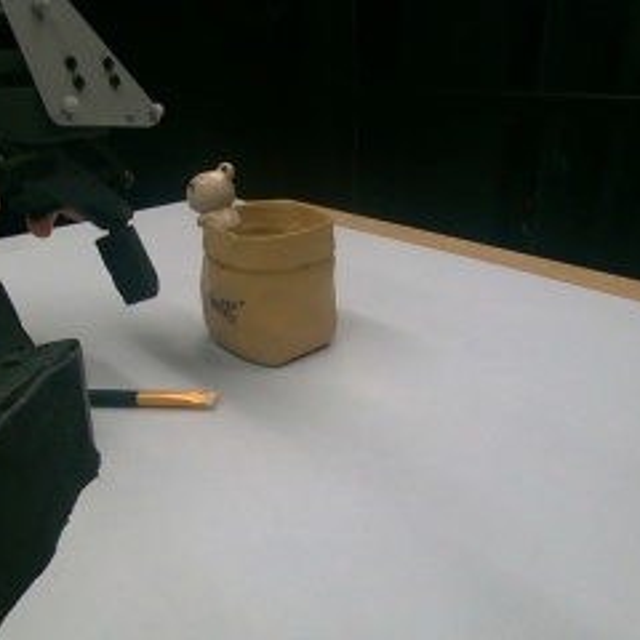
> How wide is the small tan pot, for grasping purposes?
0.076 metres.
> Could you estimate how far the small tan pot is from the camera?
0.301 metres.
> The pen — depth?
0.292 metres.
